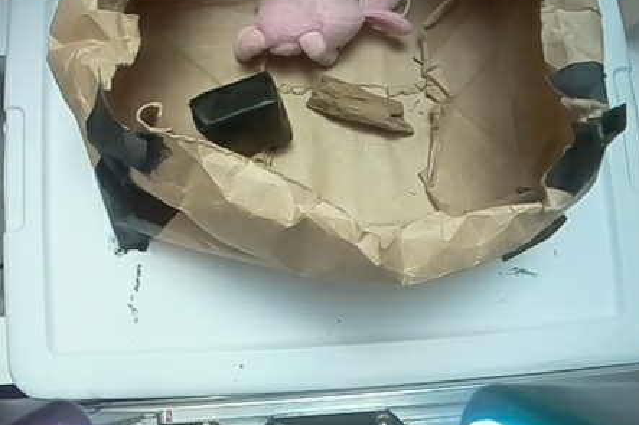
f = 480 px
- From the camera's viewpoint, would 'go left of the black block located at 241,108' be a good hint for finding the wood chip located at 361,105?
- no
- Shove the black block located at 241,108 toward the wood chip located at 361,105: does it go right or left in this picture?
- right
